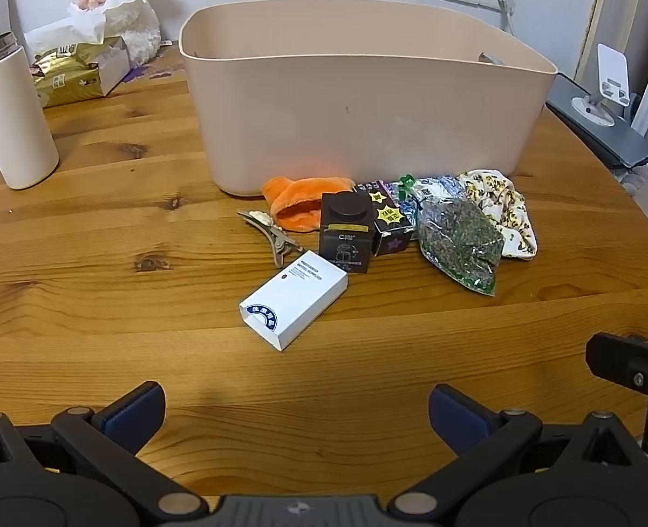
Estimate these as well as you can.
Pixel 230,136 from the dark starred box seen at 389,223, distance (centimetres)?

about 11.9 centimetres

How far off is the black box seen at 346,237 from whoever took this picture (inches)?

about 9.4 inches

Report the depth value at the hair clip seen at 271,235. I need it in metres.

about 0.264 metres

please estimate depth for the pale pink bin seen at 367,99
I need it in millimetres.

about 243 millimetres

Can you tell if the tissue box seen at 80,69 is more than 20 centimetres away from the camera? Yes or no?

yes

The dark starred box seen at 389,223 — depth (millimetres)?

about 262 millimetres

